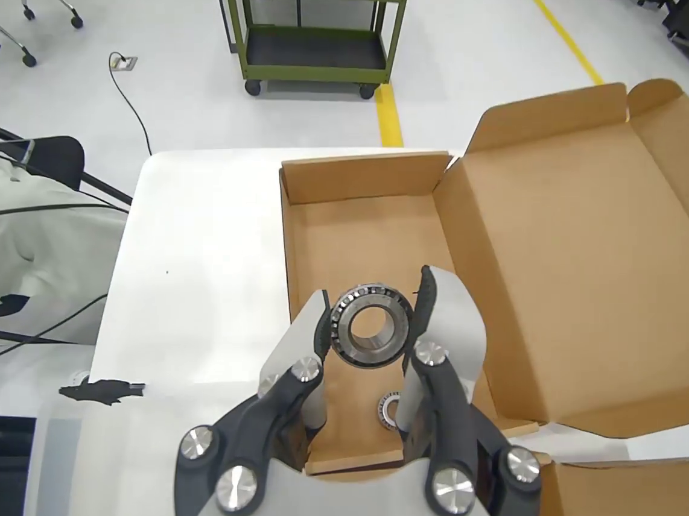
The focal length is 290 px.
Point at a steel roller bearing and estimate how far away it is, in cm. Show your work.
Pixel: (376, 350)
Opposite edges: (362, 367), (377, 283)
Span in pixels = sqrt((377 - 362)**2 + (367 - 283)**2) = 85 px
Real span ~ 3.8 cm
Depth = focal length * real span / span in pixels = 290 * 3.8 / 85 = 13.0 cm
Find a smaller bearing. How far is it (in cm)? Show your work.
Pixel: (384, 403)
Opposite edges: (386, 428), (389, 392)
Span in pixels = sqrt((389 - 386)**2 + (428 - 392)**2) = 36 px
Real span ~ 3.5 cm
Depth = focal length * real span / span in pixels = 290 * 3.5 / 36 = 28.2 cm
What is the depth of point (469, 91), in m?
1.37
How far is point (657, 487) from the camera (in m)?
0.19
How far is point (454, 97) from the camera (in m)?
1.34
